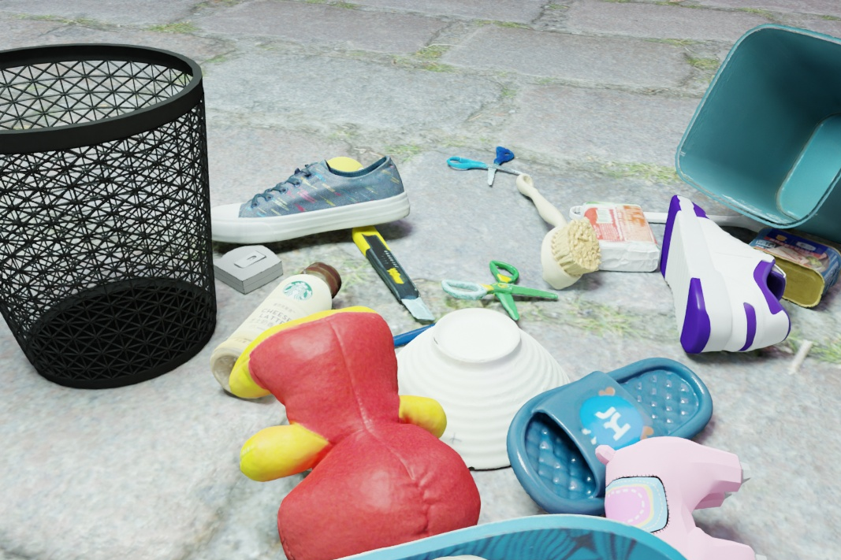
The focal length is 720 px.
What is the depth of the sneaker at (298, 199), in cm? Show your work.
Edges: (211, 216), (403, 183)
Physical size parallel to the image plane ≈ 22.5 cm
Size in the image = √((403 - 211)² + (216 - 183)²) = 195 px
Distance from the camera = focal length × physical size / size in the image = 720 × 22.5 / 195 = 83.1 cm
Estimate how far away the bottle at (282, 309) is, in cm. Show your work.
Edges: (213, 374), (336, 270)
Physical size parallel to the image plane ≈ 15.0 cm
Size in the image = √((336 - 213)² + (374 - 270)²) = 161 px
Distance from the camera = focal length × physical size / size in the image = 720 × 15.0 / 161 = 67.1 cm
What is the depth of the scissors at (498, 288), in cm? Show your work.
Edges: (442, 281), (557, 298)
Physical size parallel to the image plane ≈ 12.3 cm
Size in the image = √((557 - 442)² + (298 - 281)²) = 116 px
Distance from the camera = focal length × physical size / size in the image = 720 × 12.3 / 116 = 76.3 cm
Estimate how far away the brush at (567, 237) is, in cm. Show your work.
Edges: (527, 174), (560, 289)
Physical size parallel to the image plane ≈ 14.5 cm
Size in the image = √((560 - 527)² + (289 - 174)²) = 120 px
Distance from the camera = focal length × physical size / size in the image = 720 × 14.5 / 120 = 87.0 cm
